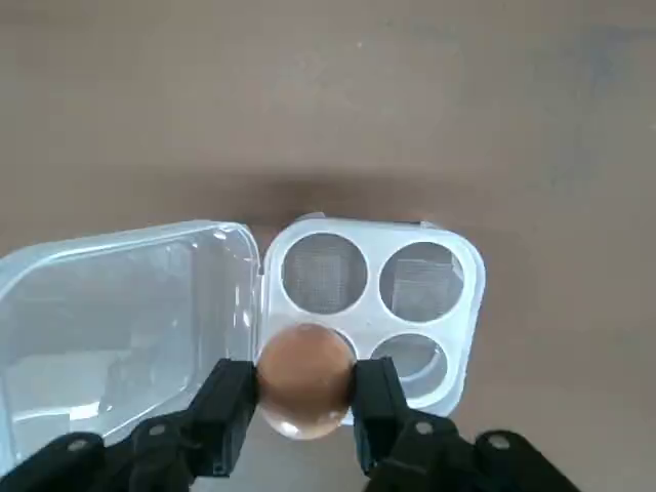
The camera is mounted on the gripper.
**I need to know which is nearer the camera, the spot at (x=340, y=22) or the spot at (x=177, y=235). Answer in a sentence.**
The spot at (x=177, y=235) is in front.

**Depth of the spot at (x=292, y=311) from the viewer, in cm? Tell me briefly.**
Roughly 19.2 centimetres from the viewpoint.

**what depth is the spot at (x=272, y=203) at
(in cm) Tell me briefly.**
Depth: 20.8 centimetres.

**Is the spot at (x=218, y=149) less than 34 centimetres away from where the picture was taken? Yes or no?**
Yes

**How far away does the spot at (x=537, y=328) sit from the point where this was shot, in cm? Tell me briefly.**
Roughly 23.0 centimetres.

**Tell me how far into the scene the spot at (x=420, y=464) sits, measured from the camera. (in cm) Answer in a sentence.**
That's 8.3 centimetres.

